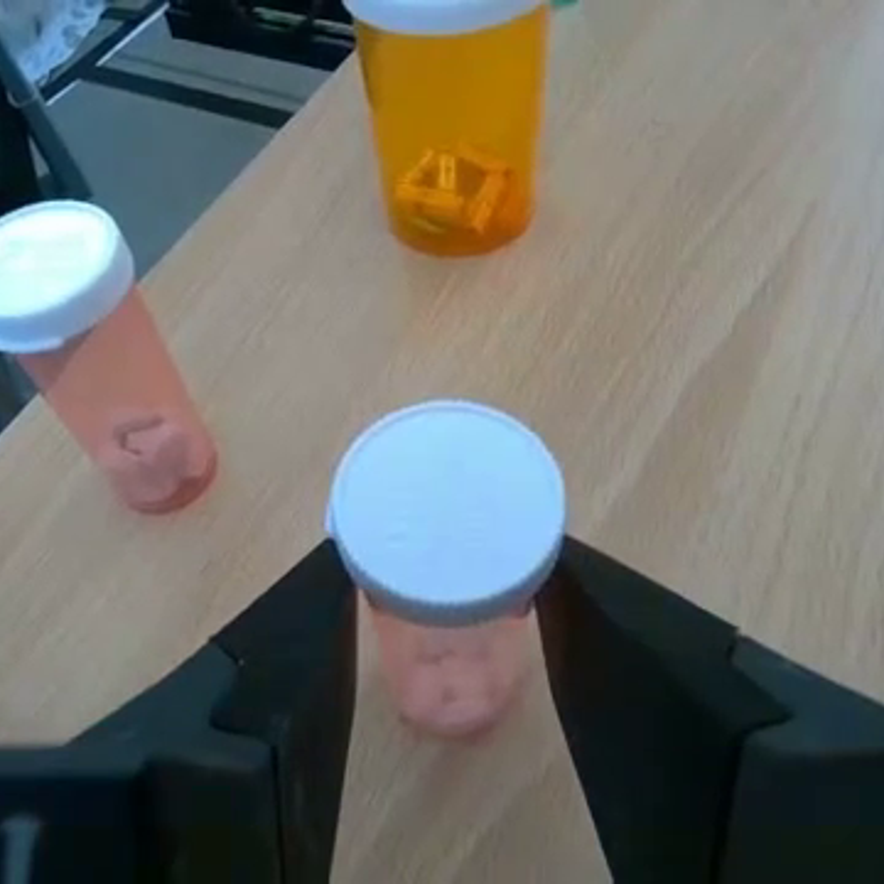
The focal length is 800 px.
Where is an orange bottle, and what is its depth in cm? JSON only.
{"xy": [453, 124], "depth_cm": 16.8}
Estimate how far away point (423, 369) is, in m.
0.178
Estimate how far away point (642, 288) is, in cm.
18.4
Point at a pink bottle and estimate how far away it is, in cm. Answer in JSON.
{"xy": [445, 578], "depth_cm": 8.6}
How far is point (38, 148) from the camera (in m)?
0.917
